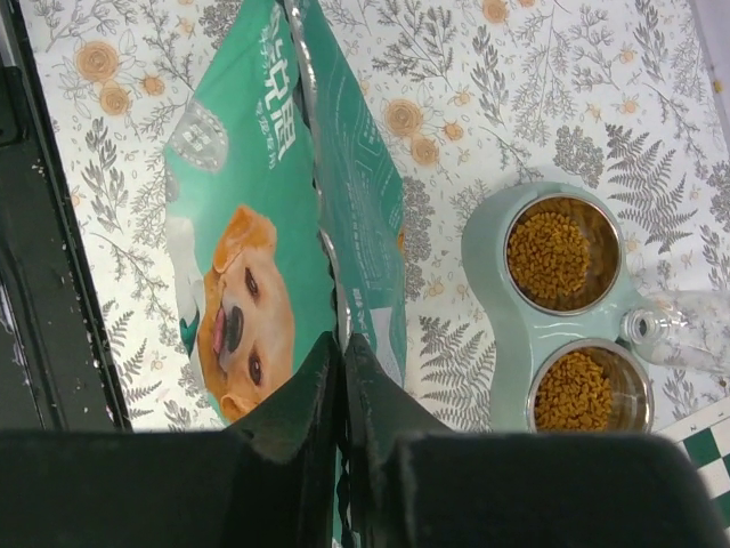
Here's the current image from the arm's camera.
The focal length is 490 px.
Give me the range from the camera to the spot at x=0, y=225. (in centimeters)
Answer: 44.0
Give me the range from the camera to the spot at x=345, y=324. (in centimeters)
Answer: 14.0
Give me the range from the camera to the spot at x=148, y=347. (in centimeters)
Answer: 46.0
